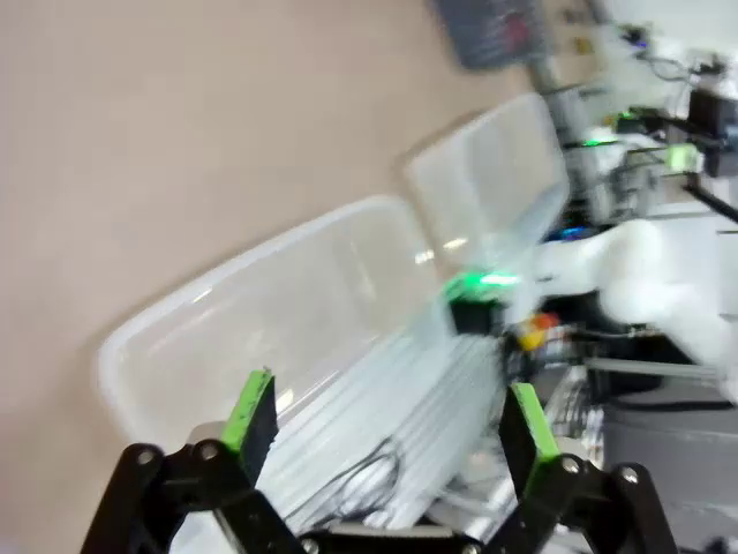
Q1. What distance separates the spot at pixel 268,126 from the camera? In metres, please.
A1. 0.428

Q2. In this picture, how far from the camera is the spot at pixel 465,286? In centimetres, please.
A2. 87.9

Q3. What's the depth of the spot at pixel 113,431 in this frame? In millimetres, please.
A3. 319

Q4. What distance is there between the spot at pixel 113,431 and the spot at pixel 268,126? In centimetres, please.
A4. 35.0

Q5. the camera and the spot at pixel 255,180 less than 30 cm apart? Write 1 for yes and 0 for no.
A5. 0

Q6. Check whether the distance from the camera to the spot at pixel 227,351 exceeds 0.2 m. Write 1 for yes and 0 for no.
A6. 1

